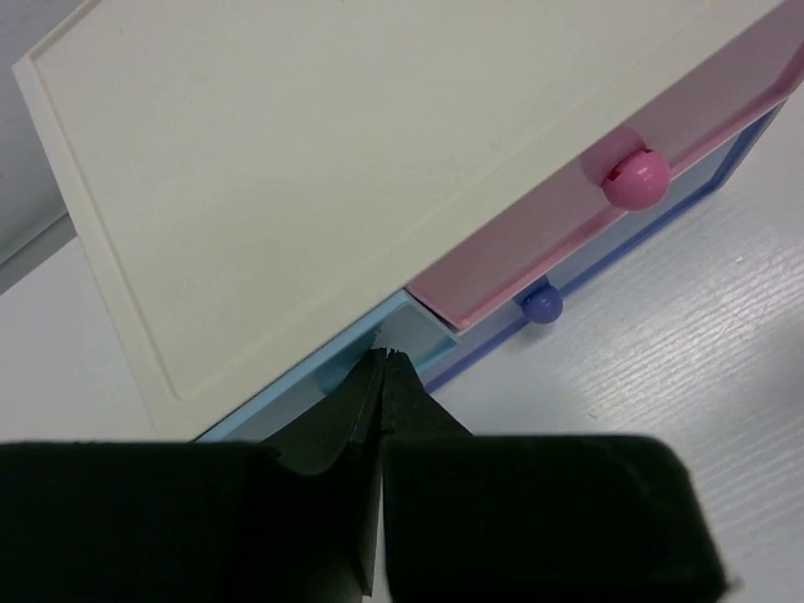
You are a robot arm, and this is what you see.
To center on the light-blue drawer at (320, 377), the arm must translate left.
